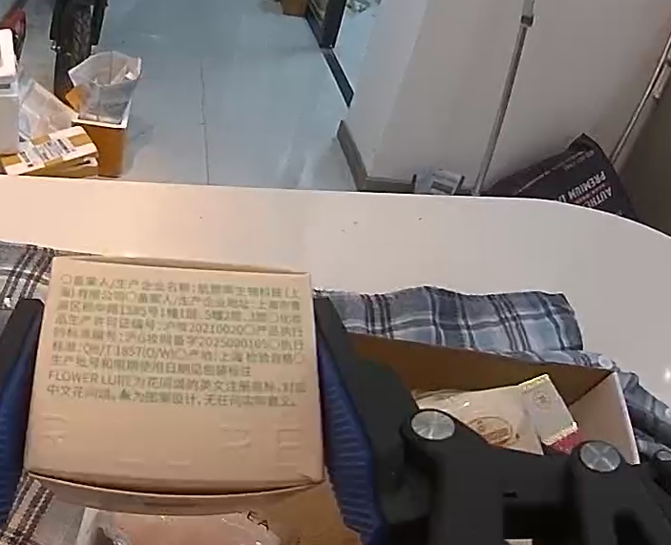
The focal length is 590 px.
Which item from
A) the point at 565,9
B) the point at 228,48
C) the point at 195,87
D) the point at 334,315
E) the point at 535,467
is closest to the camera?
the point at 535,467

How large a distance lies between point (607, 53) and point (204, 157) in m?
1.268

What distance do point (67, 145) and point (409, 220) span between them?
3.547 feet

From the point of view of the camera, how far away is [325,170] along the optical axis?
1802 mm

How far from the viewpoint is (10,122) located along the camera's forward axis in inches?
43.25

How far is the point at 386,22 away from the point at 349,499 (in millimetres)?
1665

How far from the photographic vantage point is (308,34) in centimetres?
252.9

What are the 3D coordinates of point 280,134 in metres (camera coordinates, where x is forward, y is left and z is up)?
(1.880, 0.177, 0.451)

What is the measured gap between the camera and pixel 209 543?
0.577ft

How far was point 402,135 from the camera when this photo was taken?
1585 mm

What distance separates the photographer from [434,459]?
7.8 cm

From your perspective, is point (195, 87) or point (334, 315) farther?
point (195, 87)

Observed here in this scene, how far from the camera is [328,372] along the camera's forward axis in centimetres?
10.0

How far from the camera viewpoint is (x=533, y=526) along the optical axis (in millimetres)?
78

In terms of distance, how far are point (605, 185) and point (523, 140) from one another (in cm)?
29.3

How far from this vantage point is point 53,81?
5.000 feet

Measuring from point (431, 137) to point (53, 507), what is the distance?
5.006ft

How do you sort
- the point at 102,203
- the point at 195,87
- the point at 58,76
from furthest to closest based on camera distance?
the point at 195,87, the point at 58,76, the point at 102,203

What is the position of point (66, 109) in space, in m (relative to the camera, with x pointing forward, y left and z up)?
(1.371, 0.697, 0.420)

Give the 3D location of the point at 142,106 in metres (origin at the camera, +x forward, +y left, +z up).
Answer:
(1.776, 0.620, 0.537)

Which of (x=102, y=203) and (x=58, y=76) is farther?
(x=58, y=76)

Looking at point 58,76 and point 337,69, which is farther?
point 337,69
